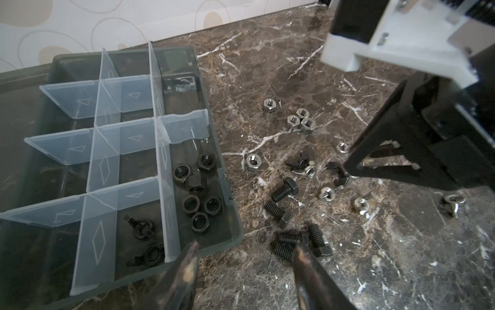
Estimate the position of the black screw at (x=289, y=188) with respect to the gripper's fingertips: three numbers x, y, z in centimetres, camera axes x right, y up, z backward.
(5.7, 0.8, -12.9)
